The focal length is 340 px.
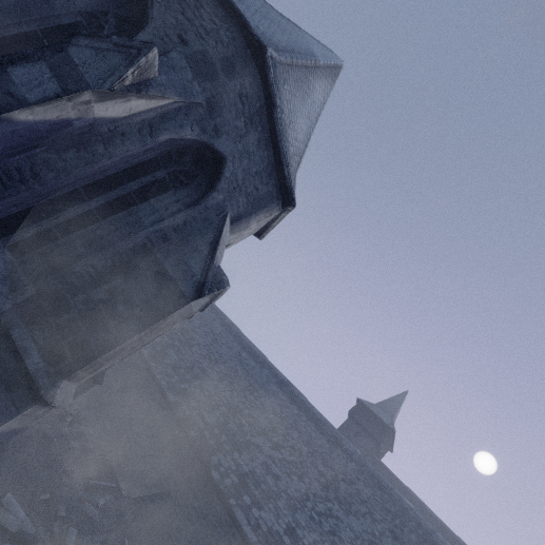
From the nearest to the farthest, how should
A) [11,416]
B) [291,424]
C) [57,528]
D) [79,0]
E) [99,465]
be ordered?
[11,416] → [79,0] → [57,528] → [99,465] → [291,424]

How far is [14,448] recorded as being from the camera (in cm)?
810

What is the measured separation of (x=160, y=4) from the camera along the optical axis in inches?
206

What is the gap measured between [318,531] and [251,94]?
14.1m

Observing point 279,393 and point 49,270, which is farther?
point 279,393

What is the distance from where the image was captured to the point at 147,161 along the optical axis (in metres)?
5.79

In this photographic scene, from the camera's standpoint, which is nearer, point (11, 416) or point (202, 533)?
point (11, 416)

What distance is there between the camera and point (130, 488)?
42.6ft

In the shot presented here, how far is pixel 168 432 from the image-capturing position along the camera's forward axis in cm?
1433

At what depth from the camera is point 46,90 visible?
357 centimetres

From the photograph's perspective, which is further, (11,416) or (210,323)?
(210,323)

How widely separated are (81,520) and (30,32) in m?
9.75

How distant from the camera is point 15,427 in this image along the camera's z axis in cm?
497

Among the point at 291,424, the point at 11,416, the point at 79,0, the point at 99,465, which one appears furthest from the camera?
the point at 291,424

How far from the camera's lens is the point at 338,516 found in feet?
43.6

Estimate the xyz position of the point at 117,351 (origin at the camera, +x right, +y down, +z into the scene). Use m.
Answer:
(-2.43, 1.24, 5.47)

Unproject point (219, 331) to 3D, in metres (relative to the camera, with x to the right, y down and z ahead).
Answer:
(-3.82, 4.33, 25.05)

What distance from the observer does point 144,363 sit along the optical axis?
17.2 metres

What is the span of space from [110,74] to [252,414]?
16.3 m

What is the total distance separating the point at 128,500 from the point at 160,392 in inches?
182

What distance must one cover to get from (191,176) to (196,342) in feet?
55.5

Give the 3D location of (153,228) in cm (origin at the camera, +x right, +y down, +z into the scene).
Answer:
(-204, -77, 595)

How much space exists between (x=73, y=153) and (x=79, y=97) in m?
1.09
